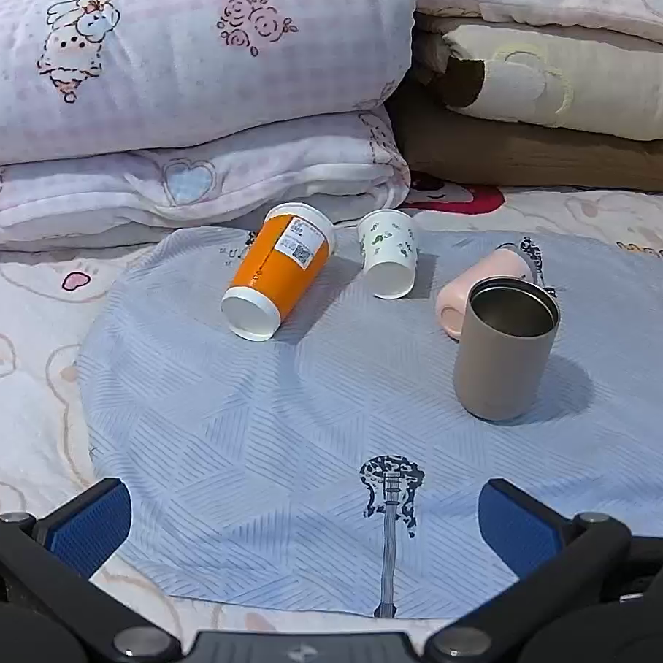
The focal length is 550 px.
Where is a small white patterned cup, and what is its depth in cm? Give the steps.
Pixel: (389, 251)
Opposite edges: (362, 257), (418, 251)
Apparent size = sqrt((418 - 362)^2 + (257 - 251)^2) = 56 px
Actual size: about 6.0 cm
Distance = focal length * actual size / apparent size = 550 * 6.0 / 56 = 58.9 cm
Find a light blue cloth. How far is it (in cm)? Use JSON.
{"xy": [263, 432], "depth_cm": 46.0}
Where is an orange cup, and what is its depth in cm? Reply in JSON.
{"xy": [282, 268], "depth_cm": 52.6}
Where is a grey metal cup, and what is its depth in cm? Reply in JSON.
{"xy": [506, 348], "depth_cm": 39.5}
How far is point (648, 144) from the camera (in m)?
0.72
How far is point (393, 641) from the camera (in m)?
0.06
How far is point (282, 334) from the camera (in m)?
0.54
